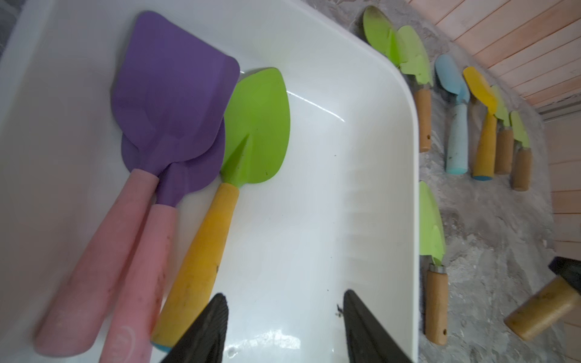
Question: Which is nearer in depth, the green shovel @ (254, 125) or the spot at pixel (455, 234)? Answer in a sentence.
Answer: For the green shovel @ (254, 125) versus the spot at pixel (455, 234), closer to the camera is the green shovel @ (254, 125).

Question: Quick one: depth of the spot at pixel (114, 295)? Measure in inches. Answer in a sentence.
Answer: From the lens, the spot at pixel (114, 295) is about 4.7 in away.

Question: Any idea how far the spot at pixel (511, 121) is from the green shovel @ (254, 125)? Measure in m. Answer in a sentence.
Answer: Measured point to point, the spot at pixel (511, 121) and the green shovel @ (254, 125) are 0.571 m apart.

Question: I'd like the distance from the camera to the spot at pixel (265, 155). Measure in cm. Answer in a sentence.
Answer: From the viewpoint of this photo, the spot at pixel (265, 155) is 18.1 cm away.

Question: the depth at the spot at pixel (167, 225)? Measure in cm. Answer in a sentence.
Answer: In camera coordinates, the spot at pixel (167, 225) has a depth of 13.6 cm.

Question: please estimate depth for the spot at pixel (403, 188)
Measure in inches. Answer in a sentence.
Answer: From the lens, the spot at pixel (403, 188) is about 6.9 in away.

